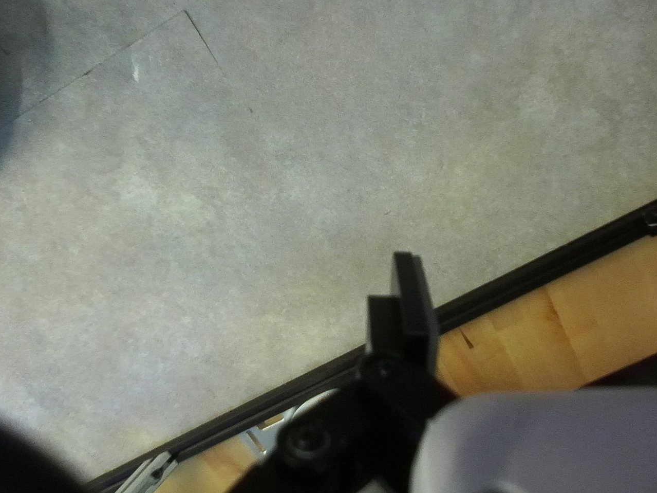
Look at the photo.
I'd like the distance from the camera to the spot at (210, 281).
0.451 metres.
Depth of the spot at (261, 441) from the viewer?
0.512 metres.
Answer this for the image: the spot at (304, 211) closer to the camera than the spot at (231, 420)? Yes or no?
Yes.
How much more distant than the spot at (224, 53) is the spot at (156, 445)?
0.137 metres.
I'd like the distance from the camera to the spot at (517, 122).
0.408 metres.
I'm wondering how far the spot at (304, 211) is from the spot at (517, 122).
0.176 metres.
I'd like to know the distance between the spot at (210, 281) and the spot at (224, 53).
0.182 metres.
